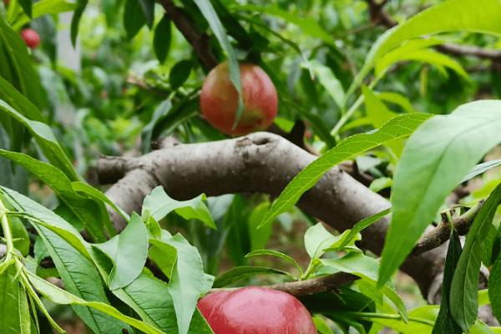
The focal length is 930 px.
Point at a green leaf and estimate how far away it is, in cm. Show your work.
Location: (341, 155)
Endpoints: (260, 225), (425, 113)
Apparent size = √((425 − 260)² + (225 − 113)²) = 199 px
Physical size ≈ 10.7 cm
Depth = focal length × physical size ÷ apparent size = 930 × 10.7 ÷ 199 = 50.0 cm
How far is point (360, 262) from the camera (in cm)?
53.8
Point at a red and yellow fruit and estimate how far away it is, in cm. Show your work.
Location: (228, 99)
Endpoints: (200, 95), (277, 103)
Apparent size = √((277 − 200)² + (103 − 95)²) = 77 px
Physical size ≈ 7.2 cm
Depth = focal length × physical size ÷ apparent size = 930 × 7.2 ÷ 77 = 87.0 cm
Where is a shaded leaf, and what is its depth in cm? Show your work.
Location: (245, 274)
Endpoints: (214, 280), (292, 275)
Apparent size = √((292 − 214)² + (280 − 275)²) = 78 px
Physical size ≈ 5.0 cm
Depth = focal length × physical size ÷ apparent size = 930 × 5.0 ÷ 78 = 59.6 cm
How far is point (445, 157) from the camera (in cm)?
41.3
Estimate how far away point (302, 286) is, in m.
0.563
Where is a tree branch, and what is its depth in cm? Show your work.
Location: (265, 178)
Endpoints: (99, 160), (442, 250)
Apparent size = √((442 − 99)² + (250 − 160)²) = 355 px
Physical size ≈ 29.1 cm
Depth = focal length × physical size ÷ apparent size = 930 × 29.1 ÷ 355 = 76.2 cm
